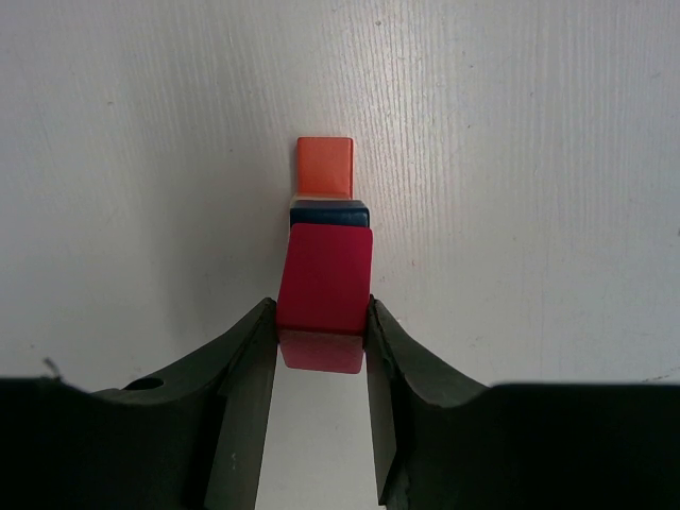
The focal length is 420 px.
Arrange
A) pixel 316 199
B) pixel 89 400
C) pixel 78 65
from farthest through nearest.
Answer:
pixel 78 65
pixel 316 199
pixel 89 400

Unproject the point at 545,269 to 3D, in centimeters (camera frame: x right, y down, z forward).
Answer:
(13.7, 0.5, 27.7)

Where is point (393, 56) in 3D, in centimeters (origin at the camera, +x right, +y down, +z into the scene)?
(3.0, -11.7, 23.6)

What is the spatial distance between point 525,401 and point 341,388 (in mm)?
273

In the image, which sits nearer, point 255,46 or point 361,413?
point 255,46

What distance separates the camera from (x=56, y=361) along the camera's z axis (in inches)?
10.95

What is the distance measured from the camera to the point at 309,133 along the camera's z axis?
0.25 m

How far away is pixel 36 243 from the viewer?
0.839ft

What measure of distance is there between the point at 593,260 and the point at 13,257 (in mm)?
375

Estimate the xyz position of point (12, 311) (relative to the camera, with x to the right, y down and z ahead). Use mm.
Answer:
(-213, 33, 267)

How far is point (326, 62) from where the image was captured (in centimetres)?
23.5

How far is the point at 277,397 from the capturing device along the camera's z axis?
0.29 metres

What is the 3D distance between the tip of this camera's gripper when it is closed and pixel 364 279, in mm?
19

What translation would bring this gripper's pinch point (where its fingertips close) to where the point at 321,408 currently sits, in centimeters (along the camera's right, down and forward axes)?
(-0.7, 8.9, 14.8)

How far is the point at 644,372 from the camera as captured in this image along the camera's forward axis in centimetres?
30.3

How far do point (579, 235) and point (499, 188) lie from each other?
0.07m

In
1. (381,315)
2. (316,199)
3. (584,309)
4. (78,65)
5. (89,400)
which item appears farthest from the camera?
(584,309)

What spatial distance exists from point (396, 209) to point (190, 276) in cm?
13.8

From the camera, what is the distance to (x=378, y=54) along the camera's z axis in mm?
235

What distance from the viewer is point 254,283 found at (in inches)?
10.62

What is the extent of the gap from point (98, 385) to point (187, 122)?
18.9 centimetres

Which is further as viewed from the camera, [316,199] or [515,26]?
[515,26]

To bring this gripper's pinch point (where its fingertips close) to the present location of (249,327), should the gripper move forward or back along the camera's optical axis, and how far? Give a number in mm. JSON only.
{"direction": "back", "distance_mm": 37}

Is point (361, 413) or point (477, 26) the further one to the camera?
point (361, 413)

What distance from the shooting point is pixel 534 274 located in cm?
27.7

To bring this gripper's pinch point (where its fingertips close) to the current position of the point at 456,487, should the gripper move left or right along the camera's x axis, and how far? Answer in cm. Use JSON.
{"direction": "right", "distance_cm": 2.0}

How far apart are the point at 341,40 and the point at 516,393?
0.790 ft
